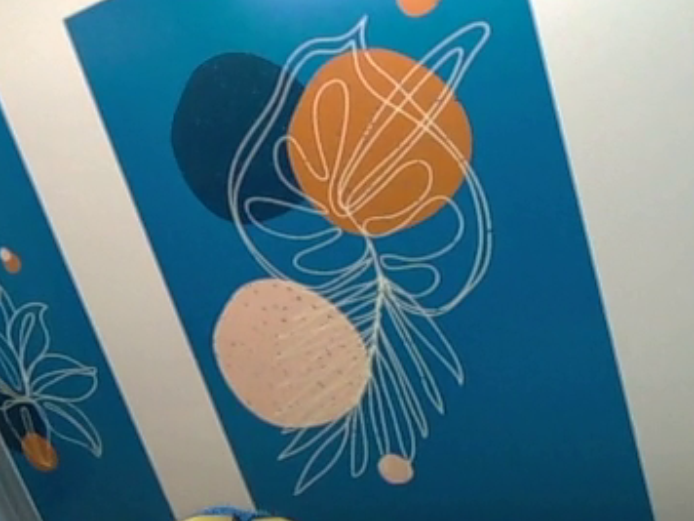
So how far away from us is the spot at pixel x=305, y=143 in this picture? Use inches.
Roughly 27.2 inches.
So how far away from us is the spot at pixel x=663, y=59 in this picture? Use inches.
Roughly 22.8 inches.
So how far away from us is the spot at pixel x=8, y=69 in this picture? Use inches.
Roughly 30.2 inches.
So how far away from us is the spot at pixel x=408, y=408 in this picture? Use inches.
Roughly 29.7 inches.
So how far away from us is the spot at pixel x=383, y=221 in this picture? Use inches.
Roughly 27.3 inches.
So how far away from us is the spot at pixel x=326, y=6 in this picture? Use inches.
Roughly 25.2 inches.
